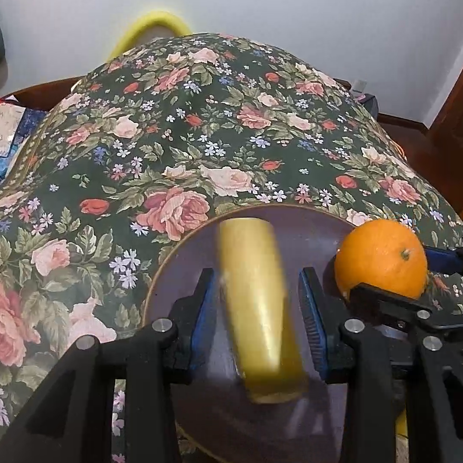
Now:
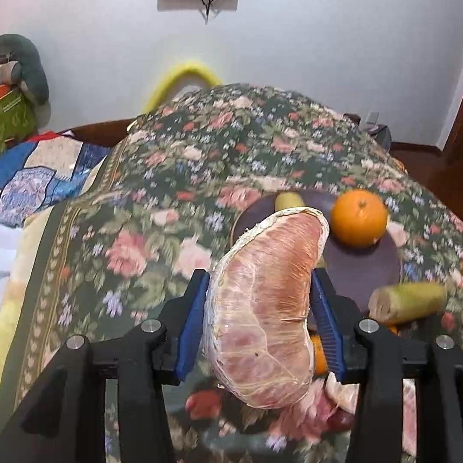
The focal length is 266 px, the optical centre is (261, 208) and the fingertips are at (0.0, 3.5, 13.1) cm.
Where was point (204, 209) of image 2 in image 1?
[111, 242]
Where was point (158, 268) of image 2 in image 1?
[40, 355]
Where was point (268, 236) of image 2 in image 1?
out of view
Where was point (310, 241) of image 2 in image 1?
out of view
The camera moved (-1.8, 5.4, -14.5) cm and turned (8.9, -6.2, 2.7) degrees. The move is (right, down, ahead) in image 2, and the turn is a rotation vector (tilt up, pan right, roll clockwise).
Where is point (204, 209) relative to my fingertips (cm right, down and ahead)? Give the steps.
Match in image 1: (111, 242)
Lens distortion: large, but it mostly cancels out here
With the camera's turn undone = (111, 242) rotated by (-8.9, 6.2, -2.7) degrees = (145, 289)
Disparity in y = 289 − 209 = 80 px
Pixels from centre = 289 − 208 = 81 px
Depth = (focal length × move down − pixels from centre × move ahead) ÷ disparity = (266 × 5.4 − 81 × (-14.5)) ÷ 80 = (1436.4 − (-1174.5)) ÷ 80 = 2610.9 ÷ 80 = 32.6 cm
Right of the camera = (x − centre x) × depth ÷ focal length = (204 − 261) × 32.6 ÷ 266 = -7.0 cm
Down from the camera = (y − centre y) × depth ÷ focal length = (209 − 208) × 32.6 ÷ 266 = 0.1 cm
Offset = (right, down, depth) − fingertips = (-7.0, 0.1, 32.6) − (0.0, 3.5, 13.1) = (-7.0, -3.4, 19.5) cm
Between the fingers? no
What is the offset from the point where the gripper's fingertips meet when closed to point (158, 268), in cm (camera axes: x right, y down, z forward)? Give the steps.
Match in image 1: (40, 355)
Lens distortion: too large to triangulate
Estimated depth ≈ 24.3 cm
Right of the camera ≈ -10.2 cm
Down from the camera ≈ 5.9 cm
Offset = (right, down, depth) − fingertips = (-10.2, 5.9, 24.3) − (0.0, 3.5, 13.1) = (-10.2, 2.4, 11.2) cm
Between the fingers? no
